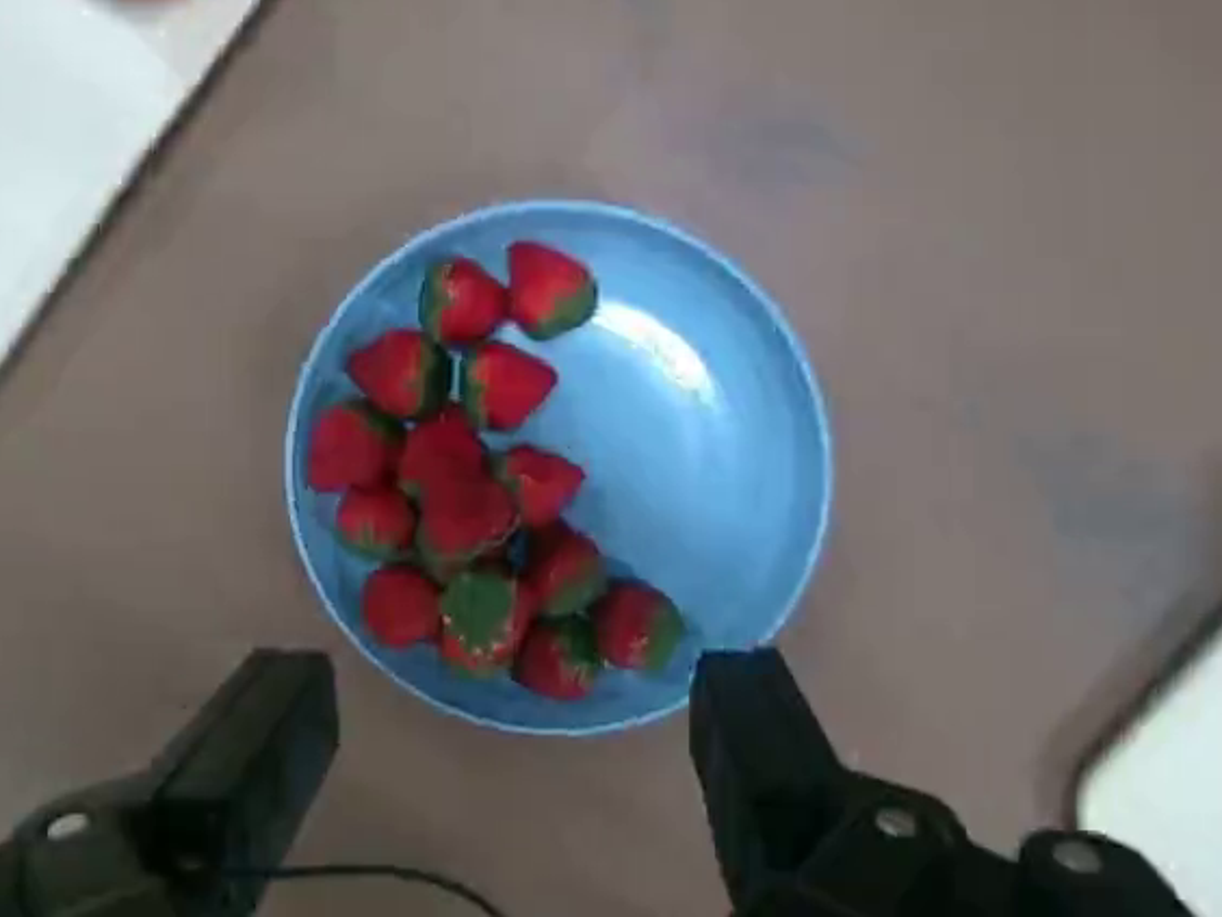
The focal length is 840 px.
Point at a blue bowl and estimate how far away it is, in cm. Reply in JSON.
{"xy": [685, 406], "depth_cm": 31.9}
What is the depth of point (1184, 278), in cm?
31.3
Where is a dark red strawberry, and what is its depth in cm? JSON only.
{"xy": [401, 369], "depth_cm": 29.4}
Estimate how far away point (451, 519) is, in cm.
28.1
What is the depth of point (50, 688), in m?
0.345
